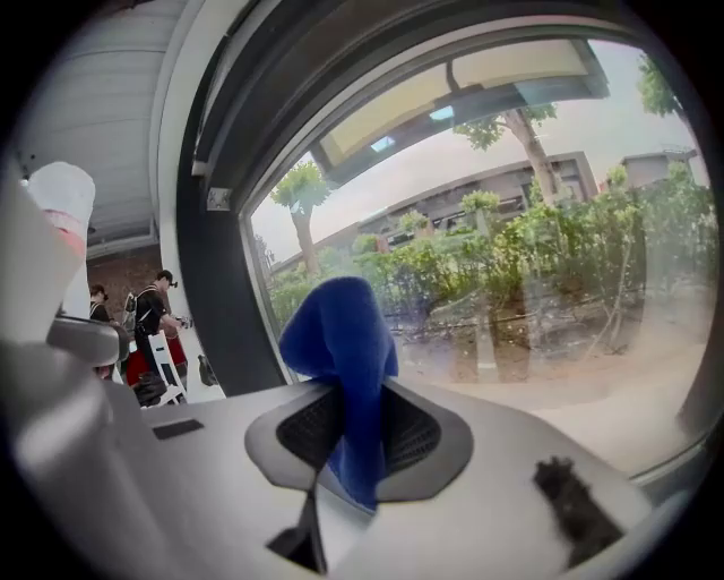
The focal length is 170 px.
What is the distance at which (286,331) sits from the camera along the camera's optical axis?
110 millimetres

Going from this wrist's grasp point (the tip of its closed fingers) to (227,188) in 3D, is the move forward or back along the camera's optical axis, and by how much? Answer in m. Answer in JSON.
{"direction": "forward", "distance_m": 0.125}

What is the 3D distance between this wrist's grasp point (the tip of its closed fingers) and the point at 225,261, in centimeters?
30.7

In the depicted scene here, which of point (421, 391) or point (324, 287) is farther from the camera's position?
point (324, 287)

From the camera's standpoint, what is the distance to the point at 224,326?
25.5 cm

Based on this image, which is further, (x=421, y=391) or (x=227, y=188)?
(x=227, y=188)

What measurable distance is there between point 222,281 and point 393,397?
12.91 inches

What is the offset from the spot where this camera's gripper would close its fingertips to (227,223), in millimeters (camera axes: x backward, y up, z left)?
(-153, 178, 249)

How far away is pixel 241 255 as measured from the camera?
28.2cm

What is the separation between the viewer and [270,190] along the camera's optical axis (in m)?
0.23

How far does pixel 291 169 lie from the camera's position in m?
0.20

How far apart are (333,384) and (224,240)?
1.071ft

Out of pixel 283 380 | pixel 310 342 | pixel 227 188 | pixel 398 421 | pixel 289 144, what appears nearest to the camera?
pixel 398 421

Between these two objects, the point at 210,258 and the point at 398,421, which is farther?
the point at 210,258

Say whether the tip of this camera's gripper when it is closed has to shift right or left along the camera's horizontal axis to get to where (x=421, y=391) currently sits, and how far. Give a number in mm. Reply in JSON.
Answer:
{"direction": "right", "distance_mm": 36}

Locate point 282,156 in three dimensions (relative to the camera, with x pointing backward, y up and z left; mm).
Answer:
(-175, 172, 106)

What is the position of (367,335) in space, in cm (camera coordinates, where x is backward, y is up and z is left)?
(-9.4, -2.6, -0.2)

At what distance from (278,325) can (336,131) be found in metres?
0.33

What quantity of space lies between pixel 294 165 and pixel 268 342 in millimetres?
309

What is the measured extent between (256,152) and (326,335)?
23.5cm

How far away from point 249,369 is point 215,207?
1.018 ft

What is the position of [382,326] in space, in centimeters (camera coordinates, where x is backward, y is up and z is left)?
(-9.9, -2.2, -1.1)

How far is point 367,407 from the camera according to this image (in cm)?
8.6

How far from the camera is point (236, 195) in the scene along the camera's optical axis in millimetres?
226

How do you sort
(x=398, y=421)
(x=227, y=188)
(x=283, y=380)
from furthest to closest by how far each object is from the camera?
(x=283, y=380), (x=227, y=188), (x=398, y=421)

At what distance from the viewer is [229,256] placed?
0.865 feet

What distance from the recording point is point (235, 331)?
26.8 cm
